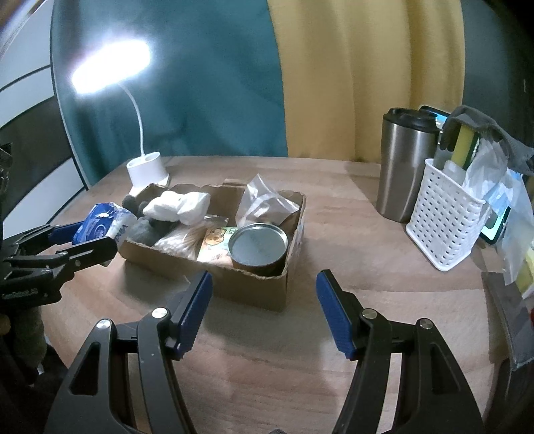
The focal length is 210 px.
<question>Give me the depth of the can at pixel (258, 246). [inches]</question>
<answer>Approx. 7 inches</answer>
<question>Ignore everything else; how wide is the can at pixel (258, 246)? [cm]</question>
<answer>Approx. 5 centimeters</answer>
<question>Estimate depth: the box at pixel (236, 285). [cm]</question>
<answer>Approx. 18 centimeters</answer>
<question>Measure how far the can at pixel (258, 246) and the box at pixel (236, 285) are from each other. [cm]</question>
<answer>Approx. 4 centimeters</answer>
